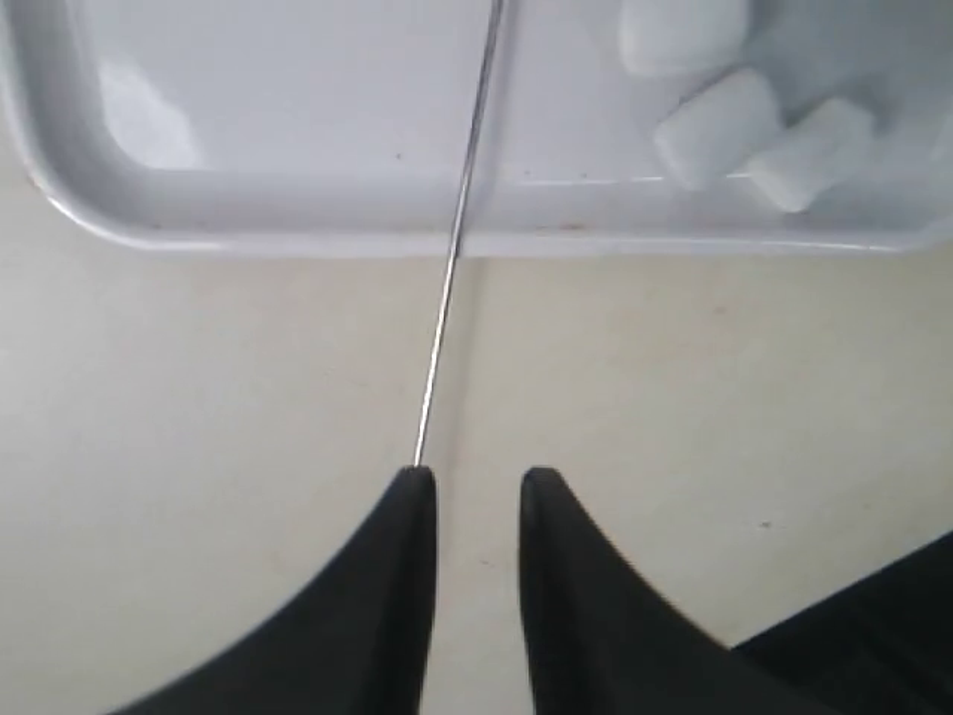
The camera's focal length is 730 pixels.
The gripper's vertical error to the skewer at <454, 252>, expressed in its own frame, is 2 centimeters up.
To be level with the skewer at <454, 252>, the gripper must still advance 10 centimeters.
